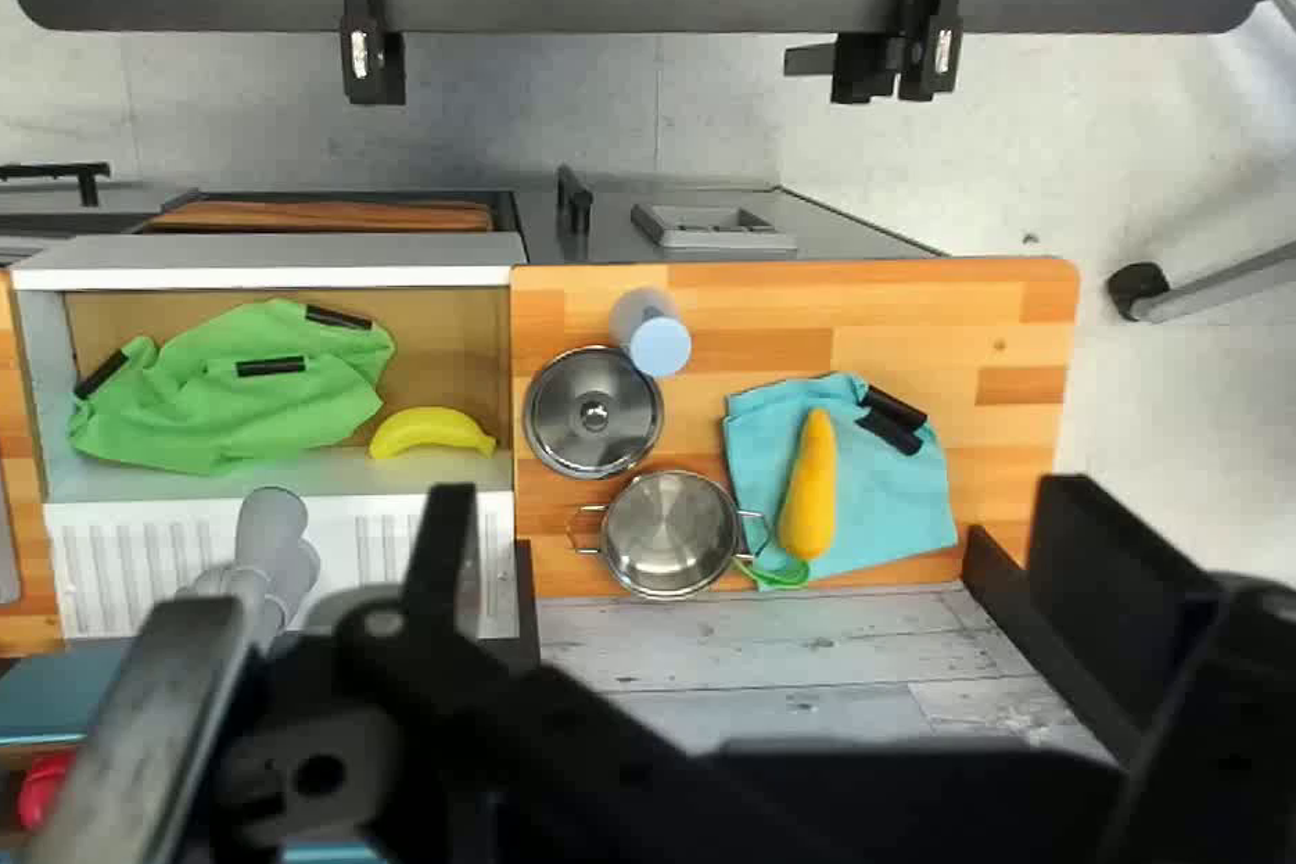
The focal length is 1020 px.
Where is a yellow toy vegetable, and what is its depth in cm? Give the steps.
Location: (811, 502)
Edge pixels: (805, 561), (811, 411)
Size in the image = √((811 − 805)² + (561 − 411)²) = 150 px
True size ≈ 10.3 cm
Distance = focal length × true size ÷ size in the image = 1020 × 10.3 ÷ 150 = 70.0 cm
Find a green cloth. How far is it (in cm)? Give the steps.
Location: (189, 419)
Edge pixels: (70, 431), (393, 347)
Size in the image = √((393 − 70)² + (431 − 347)²) = 334 px
True size ≈ 24.5 cm
Distance = focal length × true size ÷ size in the image = 1020 × 24.5 ÷ 334 = 74.8 cm
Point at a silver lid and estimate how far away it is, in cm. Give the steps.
Location: (589, 398)
Edge pixels: (544, 367), (637, 461)
Size in the image = √((637 − 544)² + (461 − 367)²) = 132 px
True size ≈ 9.3 cm
Distance = focal length × true size ÷ size in the image = 1020 × 9.3 ÷ 132 = 71.9 cm
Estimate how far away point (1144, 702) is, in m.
0.121
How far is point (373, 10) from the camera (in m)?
0.595
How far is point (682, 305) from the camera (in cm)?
69.0
